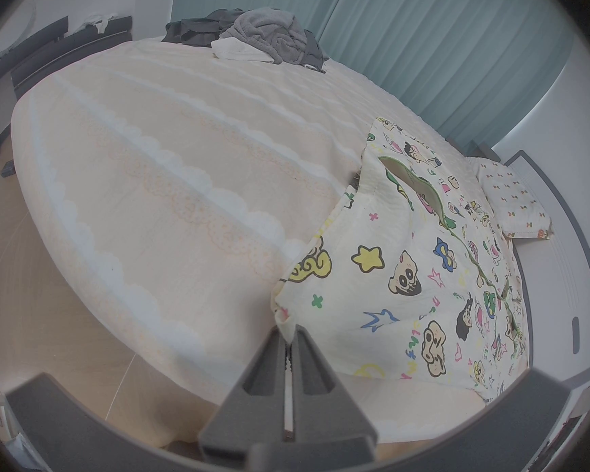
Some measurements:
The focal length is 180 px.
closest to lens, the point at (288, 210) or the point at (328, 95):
the point at (288, 210)
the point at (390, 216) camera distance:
12.2 cm
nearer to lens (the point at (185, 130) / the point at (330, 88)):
the point at (185, 130)
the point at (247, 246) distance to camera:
9.8 cm
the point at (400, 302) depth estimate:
10.9 cm
